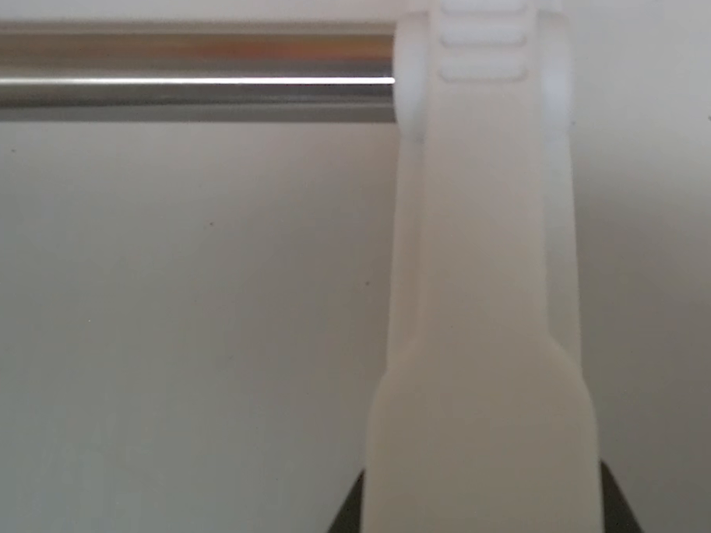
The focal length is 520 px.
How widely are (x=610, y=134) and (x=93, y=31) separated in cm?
13.3

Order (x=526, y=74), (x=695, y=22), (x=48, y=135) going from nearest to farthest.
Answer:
(x=526, y=74), (x=695, y=22), (x=48, y=135)

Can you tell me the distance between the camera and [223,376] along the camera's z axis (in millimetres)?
126

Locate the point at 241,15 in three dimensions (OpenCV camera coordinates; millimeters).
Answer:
(-28, -61, 140)

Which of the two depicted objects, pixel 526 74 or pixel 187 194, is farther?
pixel 187 194

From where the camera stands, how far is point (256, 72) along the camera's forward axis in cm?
13.4

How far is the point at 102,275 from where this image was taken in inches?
5.41

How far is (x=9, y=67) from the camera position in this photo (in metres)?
0.150

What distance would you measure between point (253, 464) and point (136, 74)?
92mm

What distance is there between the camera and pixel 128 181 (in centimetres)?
14.0

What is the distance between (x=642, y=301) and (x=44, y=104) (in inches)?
5.97

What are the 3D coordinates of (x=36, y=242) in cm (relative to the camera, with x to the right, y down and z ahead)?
(-7.2, -0.7, 14.3)

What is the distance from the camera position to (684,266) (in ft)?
0.345

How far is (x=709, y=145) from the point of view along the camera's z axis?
10.8 centimetres

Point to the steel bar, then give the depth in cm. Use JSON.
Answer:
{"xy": [40, 74], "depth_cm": 14.8}

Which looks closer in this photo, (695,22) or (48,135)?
(695,22)

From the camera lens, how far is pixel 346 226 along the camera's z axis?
12.4 centimetres

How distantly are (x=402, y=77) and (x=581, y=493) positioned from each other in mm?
70
